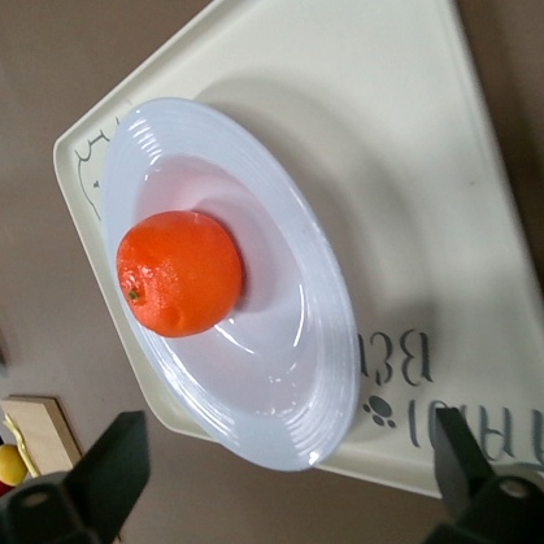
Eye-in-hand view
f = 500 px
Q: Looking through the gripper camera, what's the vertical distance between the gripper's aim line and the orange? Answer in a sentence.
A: Offset is 2.6 centimeters up.
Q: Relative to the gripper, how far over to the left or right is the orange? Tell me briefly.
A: Around 6.7 centimeters left.
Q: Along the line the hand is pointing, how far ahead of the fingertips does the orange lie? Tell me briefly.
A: Around 11.2 centimeters to go.
